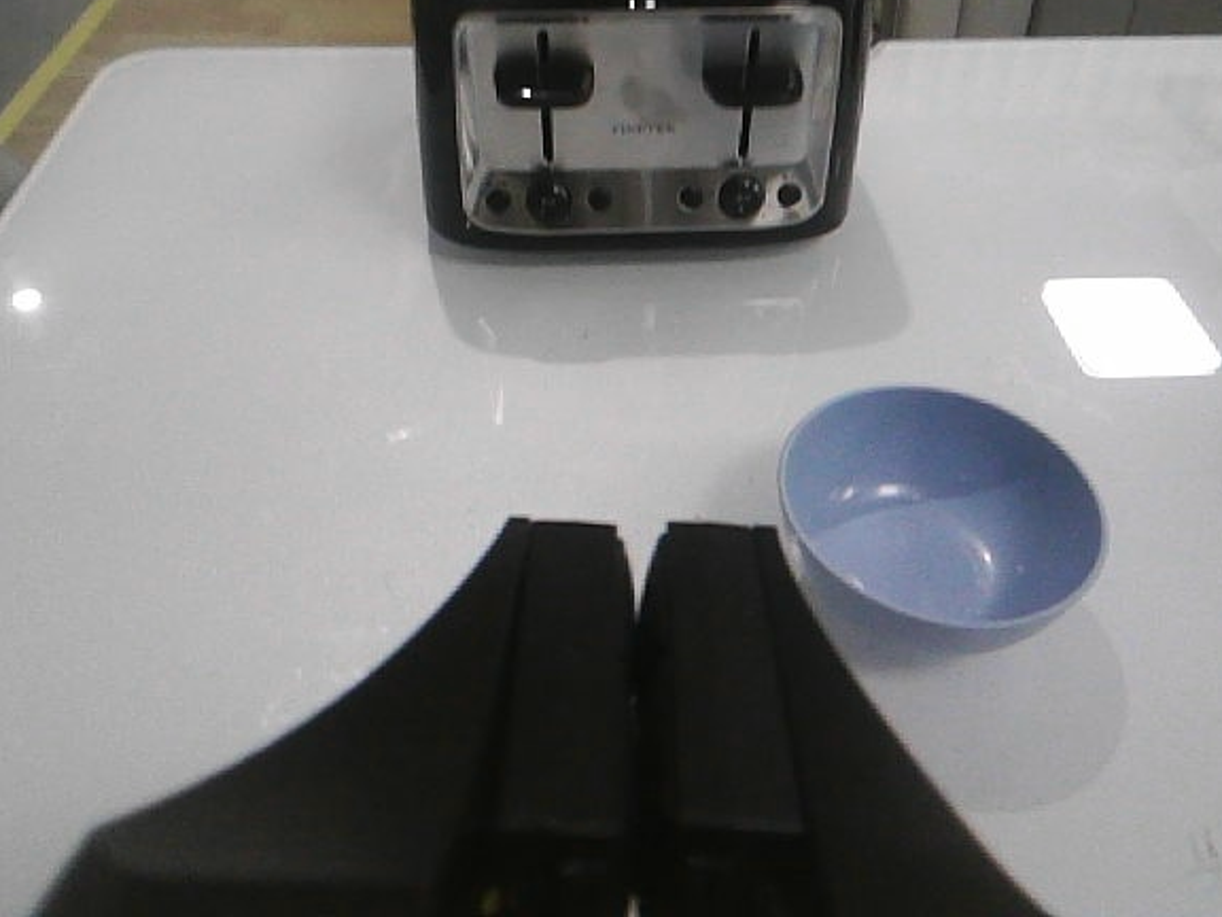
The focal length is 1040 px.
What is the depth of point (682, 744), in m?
0.078
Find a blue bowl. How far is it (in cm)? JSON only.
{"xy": [930, 502], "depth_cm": 49.8}
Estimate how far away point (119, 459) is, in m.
0.521
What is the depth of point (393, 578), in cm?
46.9
